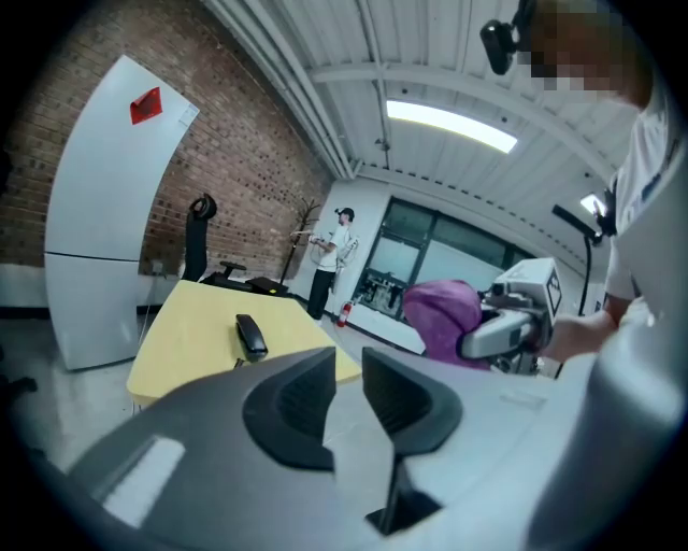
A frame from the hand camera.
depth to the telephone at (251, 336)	0.35 m
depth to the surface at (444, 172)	2.04 m
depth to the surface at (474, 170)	1.67 m
